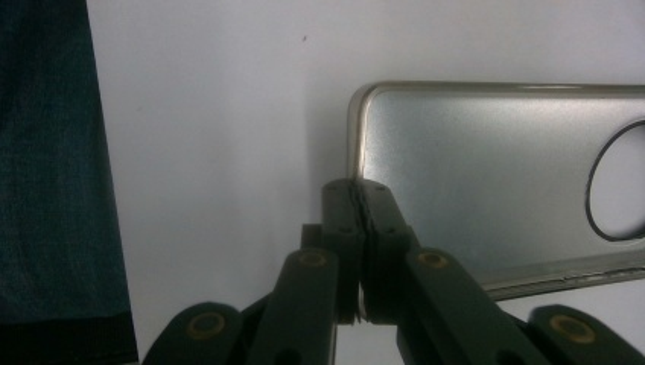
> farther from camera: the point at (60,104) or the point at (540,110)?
The point at (60,104), it's more distant.
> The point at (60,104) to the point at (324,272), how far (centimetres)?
My estimate is 16.3 cm.
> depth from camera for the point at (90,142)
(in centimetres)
Its depth is about 15.9 cm.
